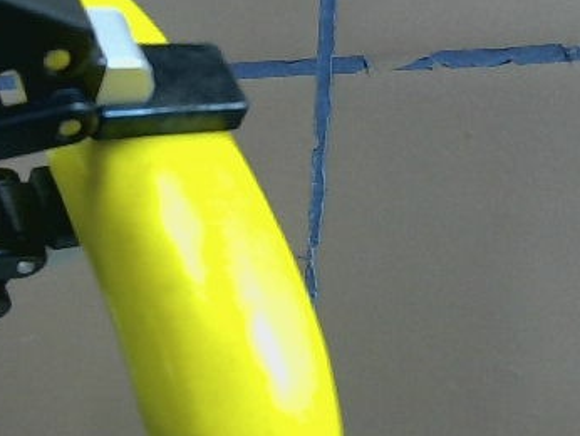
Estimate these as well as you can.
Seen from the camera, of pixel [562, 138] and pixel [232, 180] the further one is pixel [562, 138].
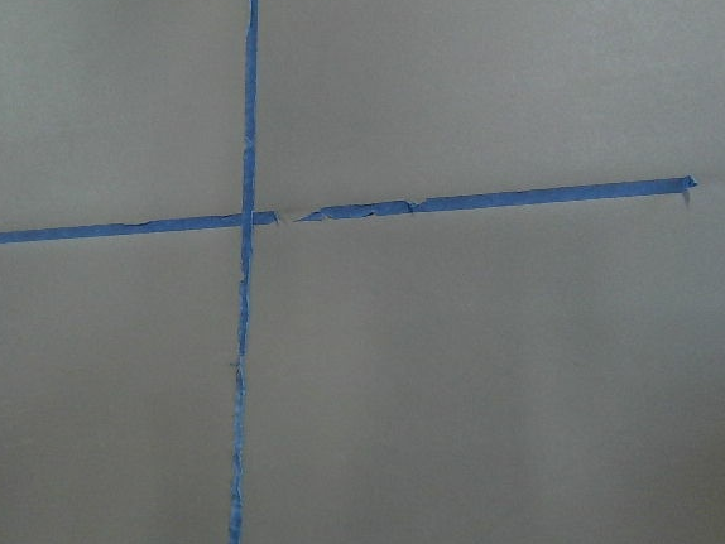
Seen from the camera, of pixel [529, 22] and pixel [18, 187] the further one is pixel [18, 187].
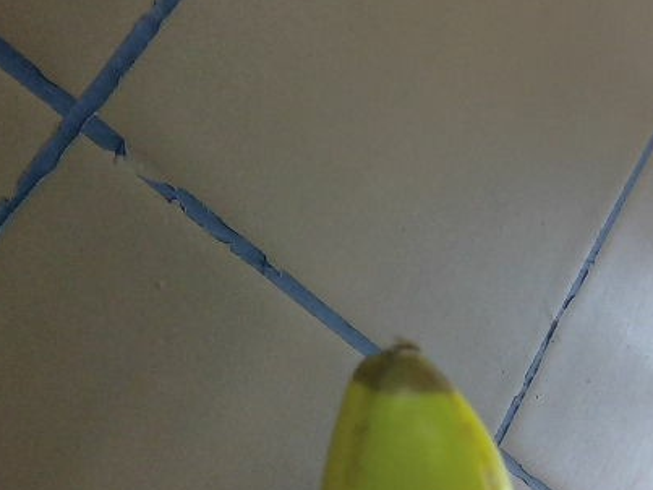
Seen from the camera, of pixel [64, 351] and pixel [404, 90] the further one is pixel [404, 90].
